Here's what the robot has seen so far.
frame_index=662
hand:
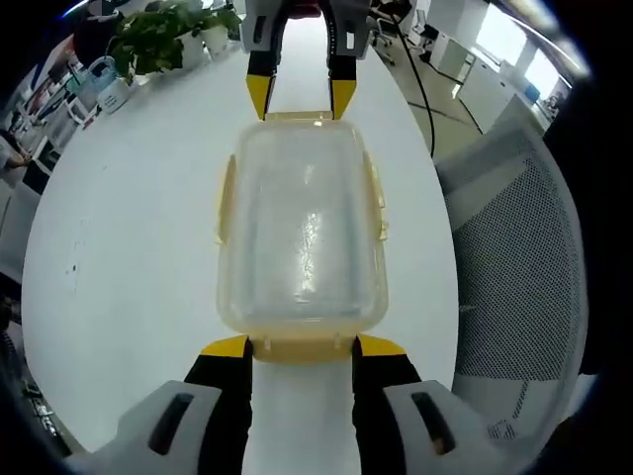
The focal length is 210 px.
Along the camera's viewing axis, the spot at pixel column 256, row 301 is 7 inches out.
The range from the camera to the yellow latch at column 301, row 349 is 4 inches.
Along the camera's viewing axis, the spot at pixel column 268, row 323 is 7 inches out.
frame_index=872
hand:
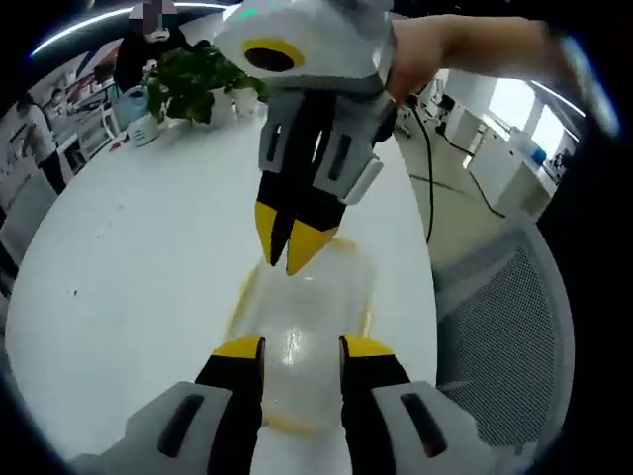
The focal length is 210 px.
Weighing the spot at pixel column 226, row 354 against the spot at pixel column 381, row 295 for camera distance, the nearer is the spot at pixel column 226, row 354.
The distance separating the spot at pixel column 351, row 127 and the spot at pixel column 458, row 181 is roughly 98 inches.
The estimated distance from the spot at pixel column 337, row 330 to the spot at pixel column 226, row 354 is 7 inches.
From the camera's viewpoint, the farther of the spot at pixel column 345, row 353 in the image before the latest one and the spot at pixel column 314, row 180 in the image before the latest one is the spot at pixel column 314, row 180 in the image before the latest one.
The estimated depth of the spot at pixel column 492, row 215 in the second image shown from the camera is 64 inches.
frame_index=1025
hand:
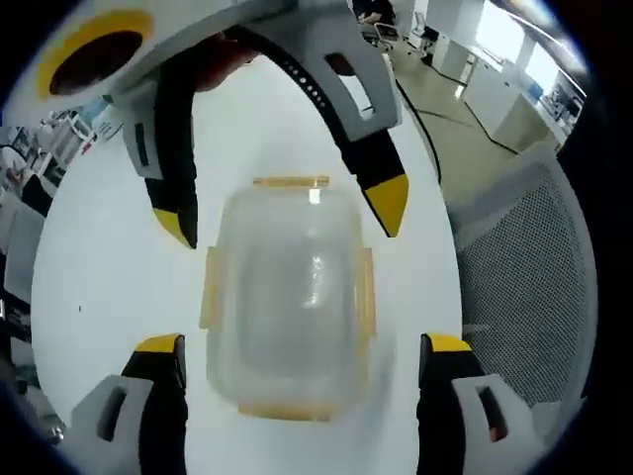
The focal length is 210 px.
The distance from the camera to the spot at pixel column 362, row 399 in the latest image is 6 inches.
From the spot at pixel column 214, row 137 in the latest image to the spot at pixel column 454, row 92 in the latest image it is 119 inches.
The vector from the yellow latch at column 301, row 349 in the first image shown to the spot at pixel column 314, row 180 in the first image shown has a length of 7 inches.
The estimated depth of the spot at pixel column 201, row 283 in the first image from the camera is 8 inches.
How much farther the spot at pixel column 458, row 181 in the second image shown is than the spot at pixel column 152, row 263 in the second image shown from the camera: 64 inches.
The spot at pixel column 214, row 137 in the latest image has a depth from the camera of 12 inches.
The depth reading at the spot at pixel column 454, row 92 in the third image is 68 inches.
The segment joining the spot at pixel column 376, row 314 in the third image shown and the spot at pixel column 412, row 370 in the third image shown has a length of 3 inches.
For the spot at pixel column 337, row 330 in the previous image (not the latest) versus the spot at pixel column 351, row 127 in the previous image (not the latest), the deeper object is the spot at pixel column 337, row 330 in the previous image (not the latest).
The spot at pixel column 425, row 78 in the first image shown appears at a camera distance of 72 inches.
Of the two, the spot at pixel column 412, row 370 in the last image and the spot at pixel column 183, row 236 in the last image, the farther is the spot at pixel column 412, row 370 in the last image.
